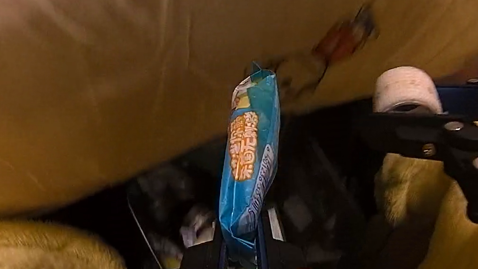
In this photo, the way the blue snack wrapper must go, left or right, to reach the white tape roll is right.
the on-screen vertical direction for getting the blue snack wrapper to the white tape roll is up
